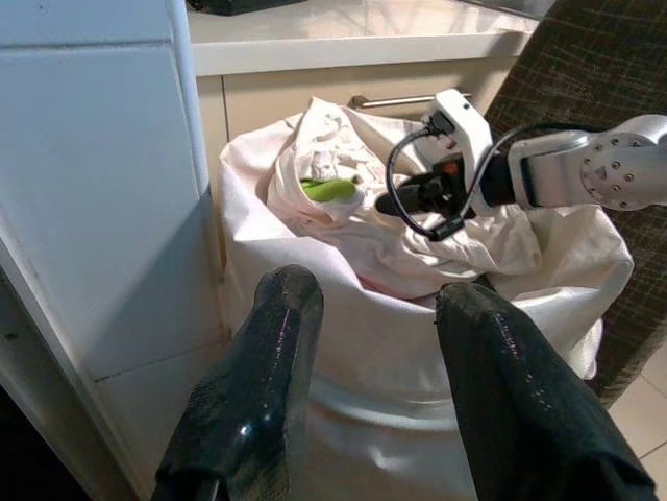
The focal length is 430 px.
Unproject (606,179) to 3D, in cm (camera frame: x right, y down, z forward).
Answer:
(18.6, -5.0, 28.8)

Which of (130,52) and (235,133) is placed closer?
(130,52)

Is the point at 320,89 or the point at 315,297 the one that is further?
the point at 320,89

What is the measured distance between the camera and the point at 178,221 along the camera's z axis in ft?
1.093

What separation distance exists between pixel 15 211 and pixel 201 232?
12.5 centimetres

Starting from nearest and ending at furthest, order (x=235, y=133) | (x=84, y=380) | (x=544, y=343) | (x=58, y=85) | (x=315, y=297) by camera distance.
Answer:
1. (x=544, y=343)
2. (x=315, y=297)
3. (x=58, y=85)
4. (x=84, y=380)
5. (x=235, y=133)

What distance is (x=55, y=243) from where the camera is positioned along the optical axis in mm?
292

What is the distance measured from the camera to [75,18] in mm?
226

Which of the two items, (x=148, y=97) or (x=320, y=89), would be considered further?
(x=320, y=89)

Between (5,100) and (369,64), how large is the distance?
0.465m

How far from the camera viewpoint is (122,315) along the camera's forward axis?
1.179 ft

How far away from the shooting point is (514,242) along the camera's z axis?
424 millimetres

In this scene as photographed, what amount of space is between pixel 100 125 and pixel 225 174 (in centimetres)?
8.5

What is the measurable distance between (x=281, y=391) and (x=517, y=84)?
650mm

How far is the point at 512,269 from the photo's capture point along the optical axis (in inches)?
16.31

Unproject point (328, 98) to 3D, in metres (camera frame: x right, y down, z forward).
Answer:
(-0.012, -0.225, 0.618)

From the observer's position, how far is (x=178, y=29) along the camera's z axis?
0.255m

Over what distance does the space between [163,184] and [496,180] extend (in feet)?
0.853

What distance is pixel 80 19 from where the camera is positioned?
0.747 ft

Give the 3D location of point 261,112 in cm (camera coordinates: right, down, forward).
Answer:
(-10.6, -19.5, 58.9)

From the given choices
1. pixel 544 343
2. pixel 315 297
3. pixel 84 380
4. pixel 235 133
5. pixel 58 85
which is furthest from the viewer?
pixel 235 133

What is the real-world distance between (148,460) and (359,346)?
0.405 metres

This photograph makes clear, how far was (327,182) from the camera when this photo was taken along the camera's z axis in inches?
17.37
